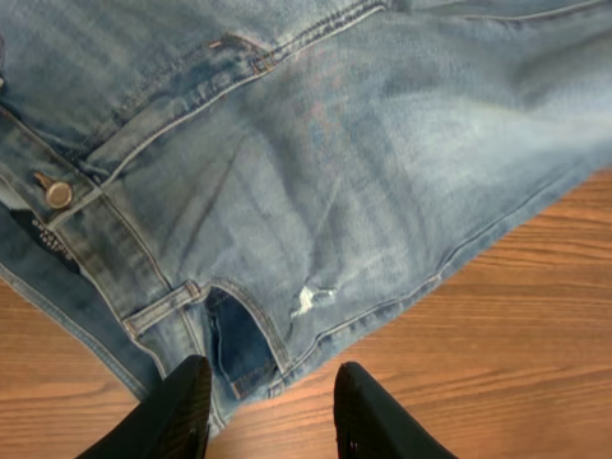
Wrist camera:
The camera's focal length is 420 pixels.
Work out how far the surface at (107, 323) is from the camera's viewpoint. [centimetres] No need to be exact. 29 cm
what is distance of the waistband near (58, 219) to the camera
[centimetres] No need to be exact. 26 cm
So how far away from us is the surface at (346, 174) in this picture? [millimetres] 296 mm
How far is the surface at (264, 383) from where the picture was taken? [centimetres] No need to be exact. 34 cm
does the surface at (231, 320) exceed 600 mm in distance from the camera no
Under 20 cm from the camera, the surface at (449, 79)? no
